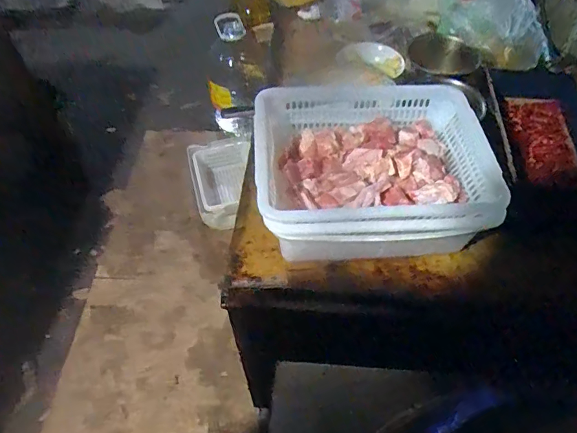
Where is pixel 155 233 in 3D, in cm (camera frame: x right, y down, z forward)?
(-49.4, 6.2, 160.1)

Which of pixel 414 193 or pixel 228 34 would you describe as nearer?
pixel 414 193

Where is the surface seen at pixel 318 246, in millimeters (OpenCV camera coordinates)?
(44, 44, 620)

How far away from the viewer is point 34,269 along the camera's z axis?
4.971ft

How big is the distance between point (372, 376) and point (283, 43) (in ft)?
3.373

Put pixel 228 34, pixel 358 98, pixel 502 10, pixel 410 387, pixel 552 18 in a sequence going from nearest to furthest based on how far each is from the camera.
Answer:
pixel 410 387, pixel 358 98, pixel 502 10, pixel 552 18, pixel 228 34

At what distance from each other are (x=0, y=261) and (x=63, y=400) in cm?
53.4

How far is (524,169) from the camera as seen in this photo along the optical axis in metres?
0.783

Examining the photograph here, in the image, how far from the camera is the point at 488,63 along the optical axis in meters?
0.940

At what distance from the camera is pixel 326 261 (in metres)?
0.666

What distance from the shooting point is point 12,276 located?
1.488 metres

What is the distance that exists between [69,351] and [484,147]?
137.8cm

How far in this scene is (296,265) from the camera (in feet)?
2.189

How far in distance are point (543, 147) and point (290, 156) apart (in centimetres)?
48.7

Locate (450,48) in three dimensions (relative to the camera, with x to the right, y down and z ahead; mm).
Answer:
(353, -366, 925)

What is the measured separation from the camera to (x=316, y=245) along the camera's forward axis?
0.615 m

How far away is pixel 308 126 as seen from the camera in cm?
72.6

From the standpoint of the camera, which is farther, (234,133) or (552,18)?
(234,133)

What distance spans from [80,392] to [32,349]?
261 mm

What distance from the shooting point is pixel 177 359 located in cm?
137.4

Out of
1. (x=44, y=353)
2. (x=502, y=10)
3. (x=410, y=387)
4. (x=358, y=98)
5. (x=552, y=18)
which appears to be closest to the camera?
(x=410, y=387)

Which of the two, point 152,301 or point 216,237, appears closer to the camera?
point 152,301

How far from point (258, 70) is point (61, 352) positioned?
147.8 centimetres
